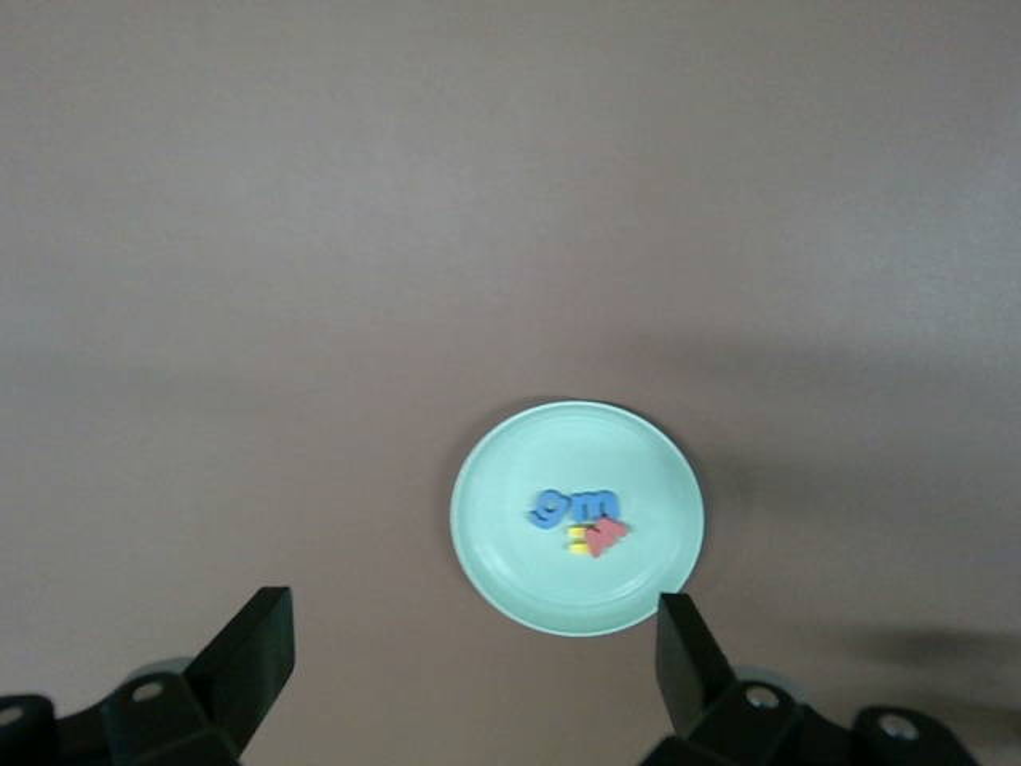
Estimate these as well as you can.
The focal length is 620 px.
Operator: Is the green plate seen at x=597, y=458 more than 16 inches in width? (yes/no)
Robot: no
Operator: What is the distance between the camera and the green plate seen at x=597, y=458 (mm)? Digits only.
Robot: 504
